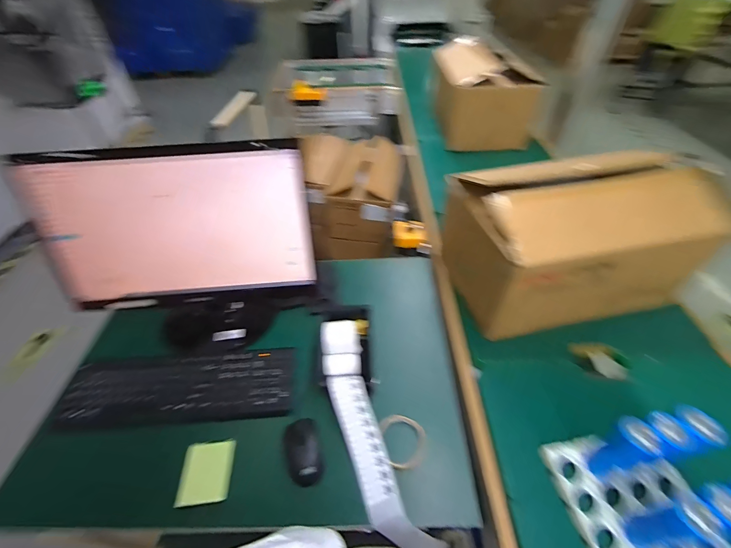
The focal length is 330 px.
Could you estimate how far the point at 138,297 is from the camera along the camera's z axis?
0.727 m

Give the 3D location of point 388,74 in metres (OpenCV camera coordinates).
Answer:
(0.142, -1.252, 2.090)

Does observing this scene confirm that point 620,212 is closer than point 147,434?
Yes

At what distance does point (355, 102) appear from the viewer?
1806 mm

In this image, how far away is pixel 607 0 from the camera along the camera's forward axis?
40.57 inches

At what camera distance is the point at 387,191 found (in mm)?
1452

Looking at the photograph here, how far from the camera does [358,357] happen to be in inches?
27.63

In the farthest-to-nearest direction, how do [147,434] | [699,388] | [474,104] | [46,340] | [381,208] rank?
1. [46,340]
2. [381,208]
3. [474,104]
4. [699,388]
5. [147,434]

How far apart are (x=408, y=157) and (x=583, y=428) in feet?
3.434

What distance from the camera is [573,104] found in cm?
120.2

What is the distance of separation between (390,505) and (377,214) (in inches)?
44.33

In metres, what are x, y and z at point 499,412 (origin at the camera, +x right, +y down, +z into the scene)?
(0.283, 0.294, 0.705)

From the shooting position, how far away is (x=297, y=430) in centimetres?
59.6

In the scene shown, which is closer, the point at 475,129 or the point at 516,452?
the point at 516,452

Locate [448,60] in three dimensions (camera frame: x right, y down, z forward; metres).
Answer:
(0.353, -0.914, 1.427)

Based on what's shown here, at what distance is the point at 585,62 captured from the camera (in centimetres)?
113.6

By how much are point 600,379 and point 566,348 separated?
0.254 ft

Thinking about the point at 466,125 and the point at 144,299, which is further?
the point at 466,125

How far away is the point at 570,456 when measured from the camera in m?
0.528

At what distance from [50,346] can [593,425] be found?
8.355 ft

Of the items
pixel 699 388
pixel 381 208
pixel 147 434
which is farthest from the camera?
pixel 381 208

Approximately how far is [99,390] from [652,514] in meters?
0.962

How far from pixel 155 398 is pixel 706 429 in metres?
0.876
